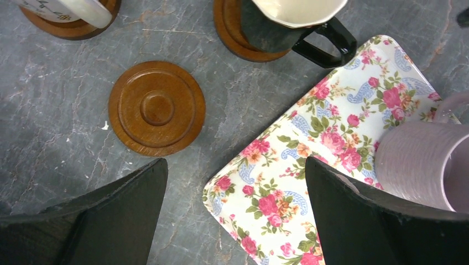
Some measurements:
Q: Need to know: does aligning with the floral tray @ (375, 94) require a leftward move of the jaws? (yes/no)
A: No.
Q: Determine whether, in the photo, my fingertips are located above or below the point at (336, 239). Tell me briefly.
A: The fingertips appear above the point at (336, 239) in the photo.
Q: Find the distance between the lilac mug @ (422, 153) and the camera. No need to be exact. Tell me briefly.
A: Depth: 0.23 m.
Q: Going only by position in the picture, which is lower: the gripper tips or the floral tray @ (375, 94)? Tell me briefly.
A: The gripper tips are lower in the picture.
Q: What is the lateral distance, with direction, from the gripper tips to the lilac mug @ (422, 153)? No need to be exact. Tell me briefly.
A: It comes to 0.18 m to the right.
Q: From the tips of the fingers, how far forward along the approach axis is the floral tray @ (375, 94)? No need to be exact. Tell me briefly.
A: Looks like 0.14 m.
